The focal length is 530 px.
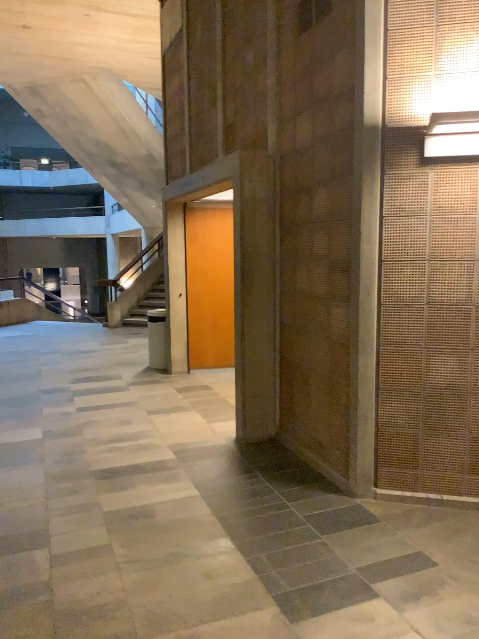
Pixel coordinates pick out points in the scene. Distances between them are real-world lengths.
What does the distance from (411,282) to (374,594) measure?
1.64m

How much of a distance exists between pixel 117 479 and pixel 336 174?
2.43 meters

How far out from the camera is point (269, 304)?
4.13 metres

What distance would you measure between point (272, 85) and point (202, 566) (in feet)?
10.9

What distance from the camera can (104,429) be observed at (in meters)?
4.48

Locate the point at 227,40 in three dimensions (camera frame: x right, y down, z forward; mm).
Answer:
(-104, -2481, 4828)

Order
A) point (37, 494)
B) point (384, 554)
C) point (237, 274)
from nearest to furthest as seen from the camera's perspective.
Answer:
1. point (384, 554)
2. point (37, 494)
3. point (237, 274)

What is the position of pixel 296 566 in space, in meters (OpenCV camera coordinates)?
(0.28, 1.23, 2.56)

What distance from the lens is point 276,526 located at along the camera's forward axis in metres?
2.93

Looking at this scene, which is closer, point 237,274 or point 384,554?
point 384,554

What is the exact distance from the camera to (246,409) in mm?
4203

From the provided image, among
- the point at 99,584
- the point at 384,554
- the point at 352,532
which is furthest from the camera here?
the point at 352,532

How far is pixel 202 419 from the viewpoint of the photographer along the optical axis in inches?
189

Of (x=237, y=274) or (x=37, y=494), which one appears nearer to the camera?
(x=37, y=494)

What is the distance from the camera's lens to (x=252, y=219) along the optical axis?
13.2 feet

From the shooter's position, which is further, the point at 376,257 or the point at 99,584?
the point at 376,257

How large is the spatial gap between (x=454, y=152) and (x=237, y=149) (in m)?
2.14

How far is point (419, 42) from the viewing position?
2898mm

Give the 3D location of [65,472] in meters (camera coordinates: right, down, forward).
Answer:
(-1.19, 1.09, 3.64)

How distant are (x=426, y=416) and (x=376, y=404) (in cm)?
29

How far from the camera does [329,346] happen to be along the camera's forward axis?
137 inches

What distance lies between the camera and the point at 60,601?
91.2 inches

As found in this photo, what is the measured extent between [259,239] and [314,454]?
1.62 metres
